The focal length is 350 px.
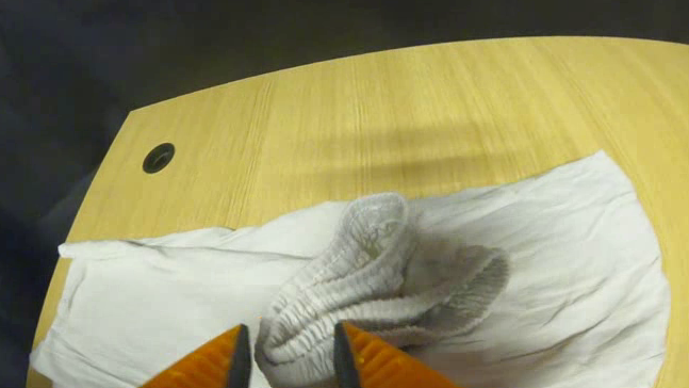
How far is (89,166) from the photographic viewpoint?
1.716ft

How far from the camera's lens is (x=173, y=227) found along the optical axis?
390mm

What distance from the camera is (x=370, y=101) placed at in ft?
1.366

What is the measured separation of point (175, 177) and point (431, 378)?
455 mm

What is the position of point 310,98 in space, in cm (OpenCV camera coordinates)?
(-4.4, -14.8, 44.9)

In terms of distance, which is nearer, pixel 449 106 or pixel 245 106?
pixel 449 106

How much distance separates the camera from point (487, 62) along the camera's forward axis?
399mm

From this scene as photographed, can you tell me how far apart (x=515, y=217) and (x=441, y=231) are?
2.44 inches

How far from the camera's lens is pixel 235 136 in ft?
1.490

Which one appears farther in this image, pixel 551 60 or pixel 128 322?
pixel 551 60

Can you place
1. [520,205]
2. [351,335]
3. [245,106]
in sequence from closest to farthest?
[351,335] < [520,205] < [245,106]

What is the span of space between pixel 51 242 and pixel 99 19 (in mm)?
566

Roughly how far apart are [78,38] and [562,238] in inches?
22.63

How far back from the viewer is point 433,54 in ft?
1.400

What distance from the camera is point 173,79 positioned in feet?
1.386

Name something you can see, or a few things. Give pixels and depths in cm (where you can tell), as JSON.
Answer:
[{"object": "trousers", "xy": [536, 292], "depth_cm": 20.1}, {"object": "ribbed elastic waist", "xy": [364, 292]}, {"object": "smooth wooden table", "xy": [449, 99], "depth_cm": 38.6}]

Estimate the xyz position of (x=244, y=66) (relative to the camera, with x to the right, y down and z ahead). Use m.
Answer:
(-0.135, -0.204, 0.434)

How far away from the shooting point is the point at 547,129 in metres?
0.329
